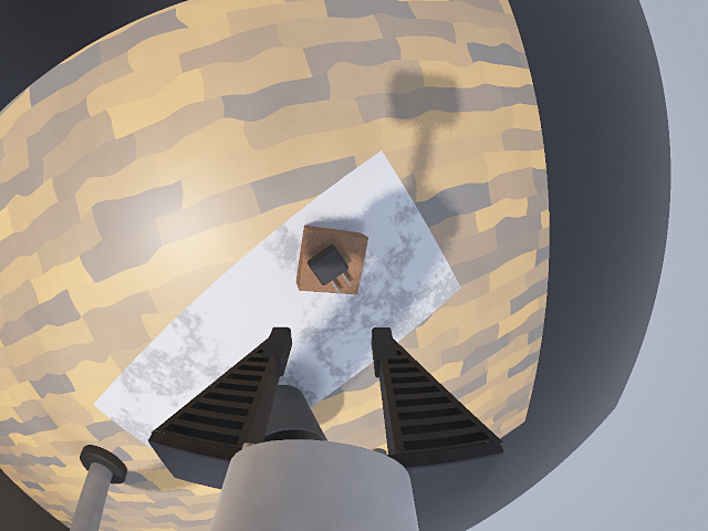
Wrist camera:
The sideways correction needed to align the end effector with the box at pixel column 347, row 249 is eight millimetres right.
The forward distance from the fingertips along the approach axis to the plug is one hundred fifteen millimetres.
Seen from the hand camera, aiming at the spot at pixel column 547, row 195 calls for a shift up.
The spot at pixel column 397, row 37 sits three hundred seventeen millimetres from the gripper's fingertips.
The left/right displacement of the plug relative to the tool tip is eight millimetres left.
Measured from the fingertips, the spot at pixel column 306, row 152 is one hundred ninety-two millimetres away.
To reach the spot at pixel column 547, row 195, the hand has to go right.
